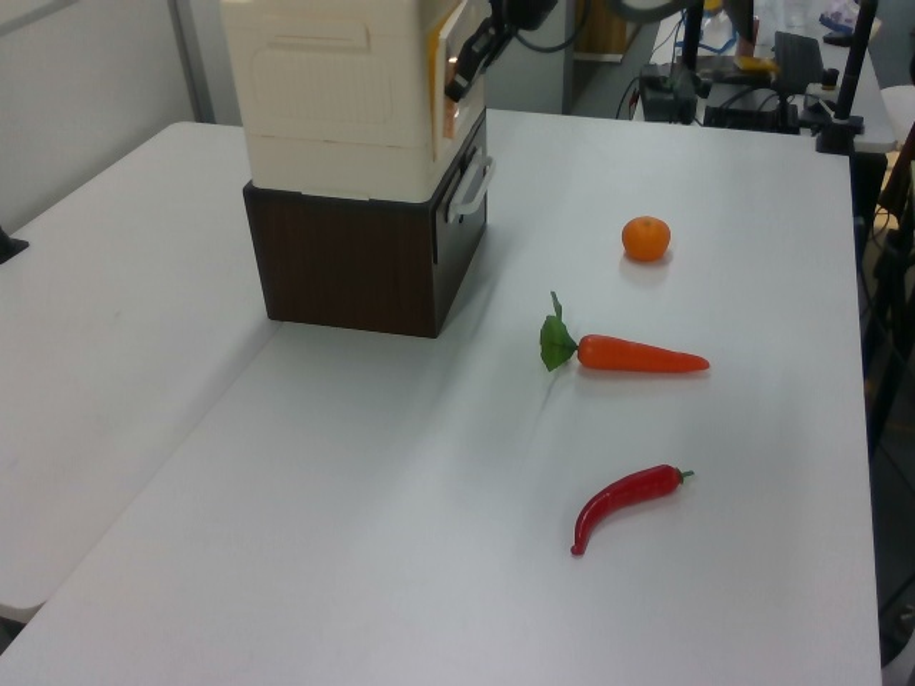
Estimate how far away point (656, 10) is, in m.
0.831
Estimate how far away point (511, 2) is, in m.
0.952
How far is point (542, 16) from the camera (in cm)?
97.0
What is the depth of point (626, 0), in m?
0.826
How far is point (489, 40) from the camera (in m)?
0.982
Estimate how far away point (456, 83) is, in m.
1.047
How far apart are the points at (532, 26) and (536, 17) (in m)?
0.012
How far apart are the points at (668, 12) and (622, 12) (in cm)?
4.4
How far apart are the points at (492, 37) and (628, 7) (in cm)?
19.1
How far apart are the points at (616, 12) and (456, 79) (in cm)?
24.5
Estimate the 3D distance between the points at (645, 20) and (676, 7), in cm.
3.2
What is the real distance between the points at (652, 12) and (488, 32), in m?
0.213
